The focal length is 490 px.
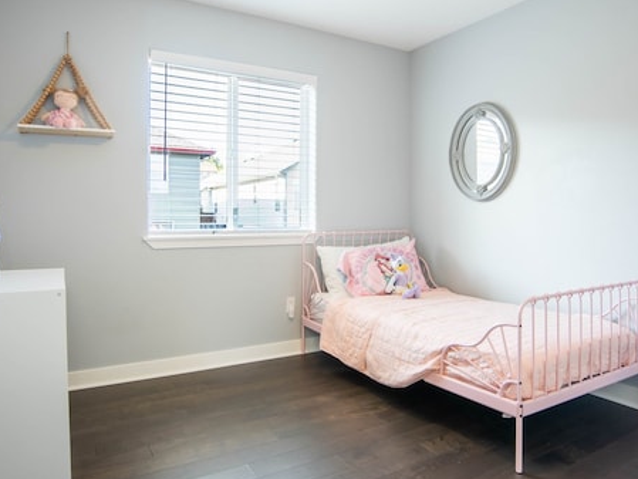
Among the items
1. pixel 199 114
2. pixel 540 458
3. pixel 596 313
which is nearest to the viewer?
pixel 540 458

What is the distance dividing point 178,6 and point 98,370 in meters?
2.38

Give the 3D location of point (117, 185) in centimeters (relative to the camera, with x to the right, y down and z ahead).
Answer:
(-125, -34, 313)

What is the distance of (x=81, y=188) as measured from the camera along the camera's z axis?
304 cm

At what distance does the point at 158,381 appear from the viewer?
3196 mm

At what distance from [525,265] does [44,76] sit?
10.5ft

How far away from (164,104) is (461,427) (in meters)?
2.66

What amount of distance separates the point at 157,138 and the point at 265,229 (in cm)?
97

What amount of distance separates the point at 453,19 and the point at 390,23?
47 cm

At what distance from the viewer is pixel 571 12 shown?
111 inches

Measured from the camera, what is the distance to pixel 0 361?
183 cm

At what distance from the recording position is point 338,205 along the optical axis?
3.89 meters

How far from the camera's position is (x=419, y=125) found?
4093mm

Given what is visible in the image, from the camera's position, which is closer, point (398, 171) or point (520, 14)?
point (520, 14)

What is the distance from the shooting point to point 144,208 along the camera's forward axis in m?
3.21

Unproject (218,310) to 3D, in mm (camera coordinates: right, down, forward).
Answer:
(-692, 489, 3470)

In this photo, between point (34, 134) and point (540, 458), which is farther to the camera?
point (34, 134)

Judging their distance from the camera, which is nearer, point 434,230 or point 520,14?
point 520,14

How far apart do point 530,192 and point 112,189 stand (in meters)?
2.68

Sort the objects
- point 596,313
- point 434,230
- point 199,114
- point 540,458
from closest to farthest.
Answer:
point 540,458 → point 596,313 → point 199,114 → point 434,230

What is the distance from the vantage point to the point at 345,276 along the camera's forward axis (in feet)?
11.6

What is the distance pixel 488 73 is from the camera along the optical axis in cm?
341

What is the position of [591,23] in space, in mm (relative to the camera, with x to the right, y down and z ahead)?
(1614, -1278, 2716)
